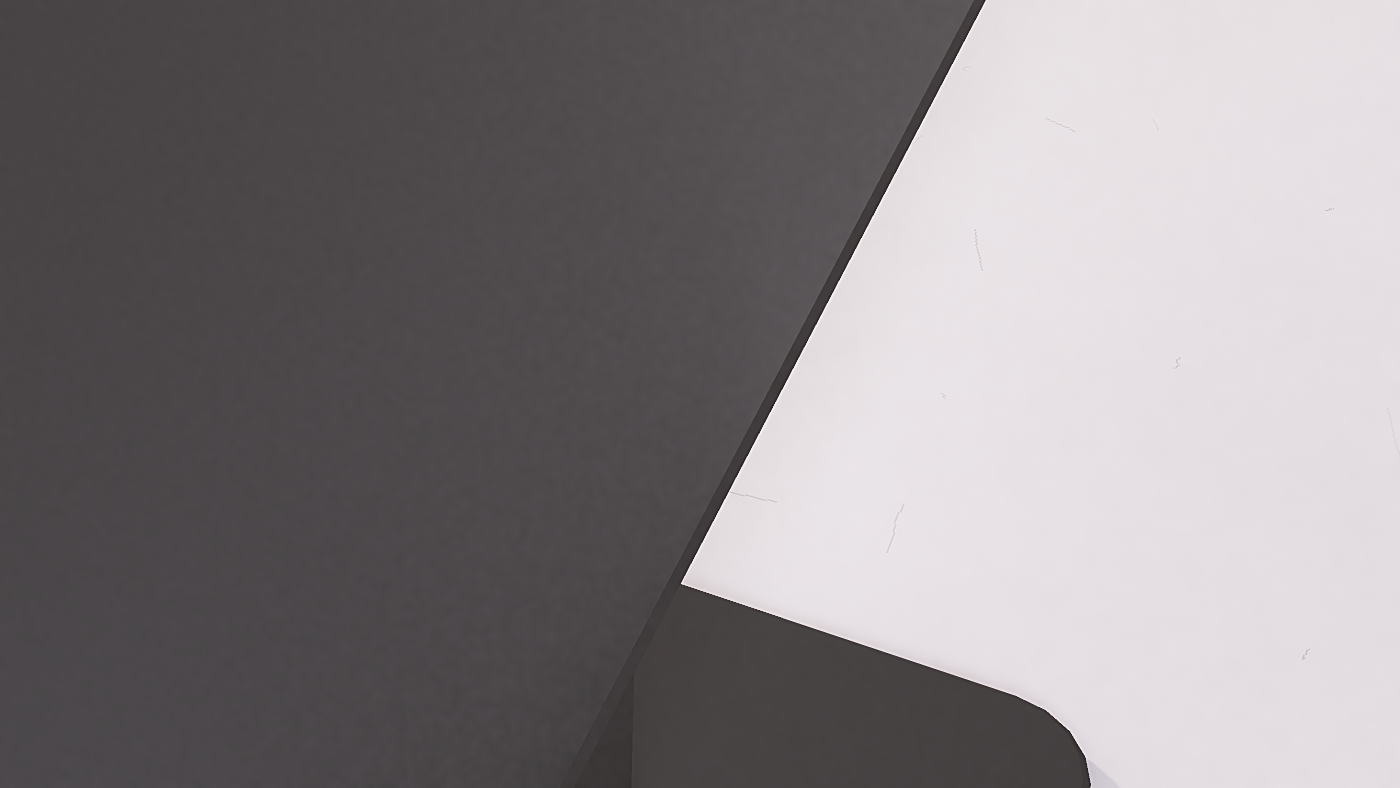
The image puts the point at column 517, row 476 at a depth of 22.5 in.
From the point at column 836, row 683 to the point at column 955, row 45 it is 6.0 in.
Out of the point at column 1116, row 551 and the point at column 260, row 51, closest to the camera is the point at column 260, row 51.
